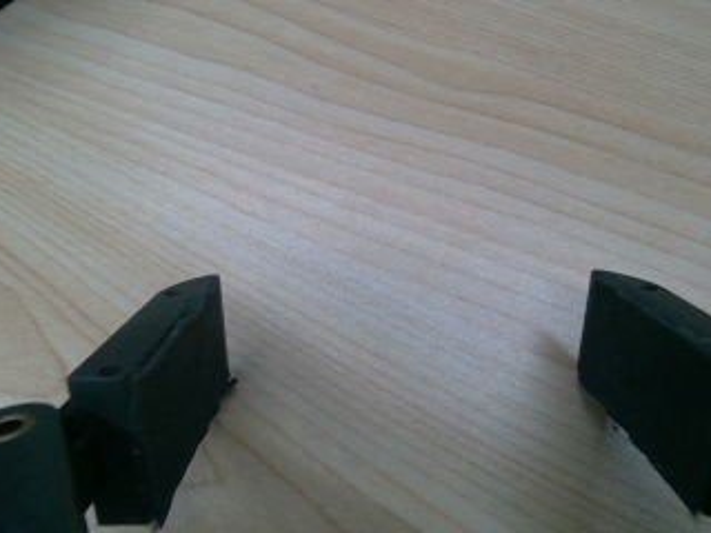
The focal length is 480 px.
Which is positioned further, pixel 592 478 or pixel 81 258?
pixel 81 258

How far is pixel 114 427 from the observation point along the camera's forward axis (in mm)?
60

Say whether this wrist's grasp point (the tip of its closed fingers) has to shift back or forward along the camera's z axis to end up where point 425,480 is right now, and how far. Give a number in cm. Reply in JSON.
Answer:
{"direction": "back", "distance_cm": 1.8}

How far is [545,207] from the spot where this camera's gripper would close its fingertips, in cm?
4.6

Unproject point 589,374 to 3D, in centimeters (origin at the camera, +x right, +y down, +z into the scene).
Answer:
(4.8, 2.2, 9.8)

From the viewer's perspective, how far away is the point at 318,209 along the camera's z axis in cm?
12.6

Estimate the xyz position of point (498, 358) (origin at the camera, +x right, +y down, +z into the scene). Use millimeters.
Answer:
(32, 20, 106)

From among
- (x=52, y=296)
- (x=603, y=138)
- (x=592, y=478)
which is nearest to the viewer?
(x=592, y=478)

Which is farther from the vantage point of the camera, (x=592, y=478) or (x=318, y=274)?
(x=318, y=274)

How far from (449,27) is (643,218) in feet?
0.291

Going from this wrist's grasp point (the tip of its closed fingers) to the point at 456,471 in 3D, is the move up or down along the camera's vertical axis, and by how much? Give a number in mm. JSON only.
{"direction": "down", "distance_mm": 34}

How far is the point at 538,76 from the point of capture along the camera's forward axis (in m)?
0.149

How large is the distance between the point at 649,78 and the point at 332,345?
0.426 ft

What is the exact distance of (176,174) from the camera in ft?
0.433

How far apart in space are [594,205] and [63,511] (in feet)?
0.416

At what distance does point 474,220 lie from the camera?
123mm

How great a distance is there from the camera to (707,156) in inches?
5.25

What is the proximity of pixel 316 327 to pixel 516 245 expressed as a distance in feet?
0.175

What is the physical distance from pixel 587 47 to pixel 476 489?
0.463ft

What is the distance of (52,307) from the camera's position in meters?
0.114

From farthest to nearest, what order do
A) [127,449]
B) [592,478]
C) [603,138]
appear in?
1. [603,138]
2. [592,478]
3. [127,449]

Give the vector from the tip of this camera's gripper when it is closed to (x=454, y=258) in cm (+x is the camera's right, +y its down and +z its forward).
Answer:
(1.4, -0.8, 0.6)

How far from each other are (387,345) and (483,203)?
0.047 metres

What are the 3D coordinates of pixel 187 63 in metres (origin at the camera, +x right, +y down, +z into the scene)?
(-0.053, -0.065, 0.154)

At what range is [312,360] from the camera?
0.106 metres

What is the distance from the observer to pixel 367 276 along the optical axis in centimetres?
11.6

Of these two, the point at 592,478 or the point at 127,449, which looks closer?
the point at 127,449
